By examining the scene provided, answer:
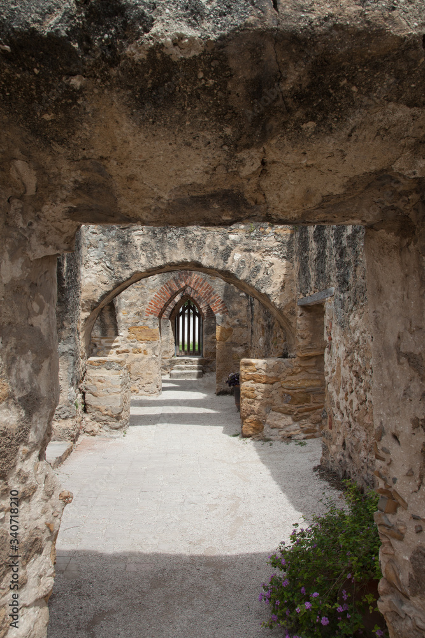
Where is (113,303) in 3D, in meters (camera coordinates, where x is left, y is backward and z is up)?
(1.82, -7.41, 0.29)

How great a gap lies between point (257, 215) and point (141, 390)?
8404mm

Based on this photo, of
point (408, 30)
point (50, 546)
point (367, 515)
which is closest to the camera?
point (408, 30)

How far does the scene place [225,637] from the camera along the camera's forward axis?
2.11 metres

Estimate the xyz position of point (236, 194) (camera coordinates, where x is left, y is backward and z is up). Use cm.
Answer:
(-8, -137, 42)

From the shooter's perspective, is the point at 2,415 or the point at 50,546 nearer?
the point at 2,415

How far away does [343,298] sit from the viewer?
3.84 meters

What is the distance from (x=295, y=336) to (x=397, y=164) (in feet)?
15.5

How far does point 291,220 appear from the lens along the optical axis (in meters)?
1.48

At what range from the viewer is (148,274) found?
6.51 meters

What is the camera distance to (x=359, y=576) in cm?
195

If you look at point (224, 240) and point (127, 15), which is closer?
point (127, 15)

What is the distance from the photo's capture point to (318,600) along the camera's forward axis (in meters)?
1.96

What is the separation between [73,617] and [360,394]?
261cm

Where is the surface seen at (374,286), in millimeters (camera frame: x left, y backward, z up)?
(-680, -1686, 138)

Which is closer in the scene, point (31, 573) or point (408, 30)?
point (408, 30)

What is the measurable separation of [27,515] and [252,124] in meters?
1.44

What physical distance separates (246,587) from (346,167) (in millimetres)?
2502

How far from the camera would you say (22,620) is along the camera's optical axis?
1280mm

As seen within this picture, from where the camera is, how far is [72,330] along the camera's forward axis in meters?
5.53

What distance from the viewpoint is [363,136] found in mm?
1177

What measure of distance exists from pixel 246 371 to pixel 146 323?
4.17m

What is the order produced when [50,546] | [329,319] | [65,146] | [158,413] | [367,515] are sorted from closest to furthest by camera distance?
[65,146]
[50,546]
[367,515]
[329,319]
[158,413]
